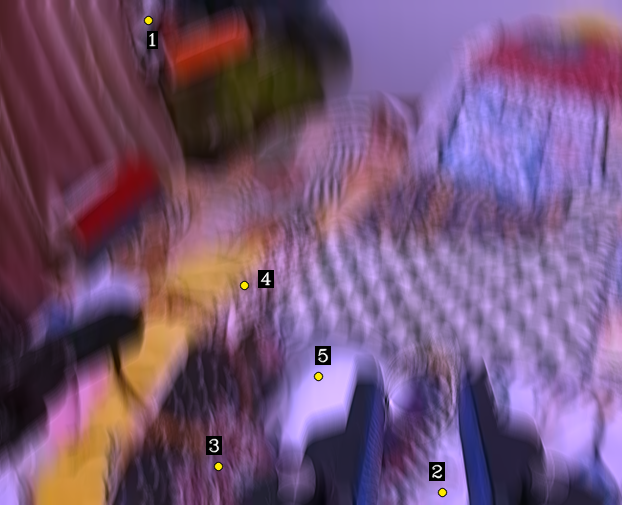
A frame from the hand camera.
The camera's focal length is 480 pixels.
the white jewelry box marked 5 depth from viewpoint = 316 millimetres
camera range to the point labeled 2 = 238 millimetres
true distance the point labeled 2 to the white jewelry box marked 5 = 114 millimetres
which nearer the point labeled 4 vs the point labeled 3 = The point labeled 3
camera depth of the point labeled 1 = 1701 millimetres
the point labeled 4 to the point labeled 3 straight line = 196 millimetres
